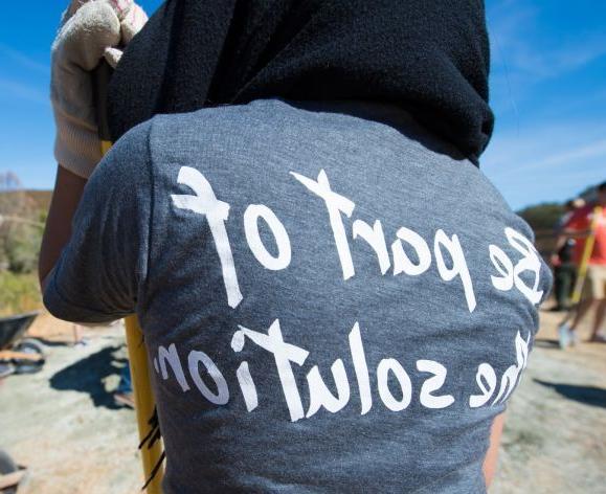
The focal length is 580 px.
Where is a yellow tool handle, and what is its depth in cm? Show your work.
Location: (586, 256)
Opposite edges: (574, 305), (599, 206)
Apparent size = sqrt((599 - 574)**2 + (305 - 206)**2) = 102 px
True size ~ 71.7 cm
Depth = focal length * true size / apparent size = 580 * 71.7 / 102 = 407.7 cm
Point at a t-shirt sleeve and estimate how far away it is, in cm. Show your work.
Location: (107, 238)
Opposite edges: (82, 321), (142, 125)
Apparent size = sqrt((142 - 82)**2 + (321 - 125)**2) = 205 px
True size ~ 18.4 cm
Depth = focal length * true size / apparent size = 580 * 18.4 / 205 = 52.1 cm
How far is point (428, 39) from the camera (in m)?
0.53
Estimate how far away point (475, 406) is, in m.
0.56
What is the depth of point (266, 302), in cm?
48.3
